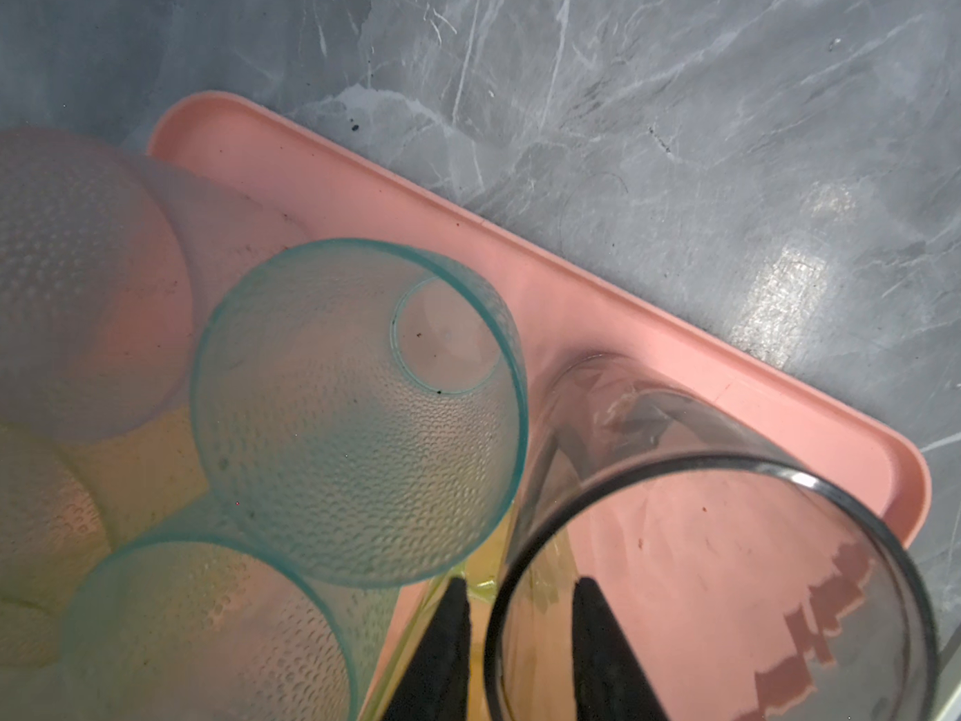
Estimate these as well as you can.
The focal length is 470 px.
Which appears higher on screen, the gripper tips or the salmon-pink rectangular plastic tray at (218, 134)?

the salmon-pink rectangular plastic tray at (218, 134)

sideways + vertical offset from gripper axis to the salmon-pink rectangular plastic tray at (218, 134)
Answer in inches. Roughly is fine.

left: 5 / up: 3

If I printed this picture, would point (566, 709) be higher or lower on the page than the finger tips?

lower

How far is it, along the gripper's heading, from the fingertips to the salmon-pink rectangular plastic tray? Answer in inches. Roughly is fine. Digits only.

6

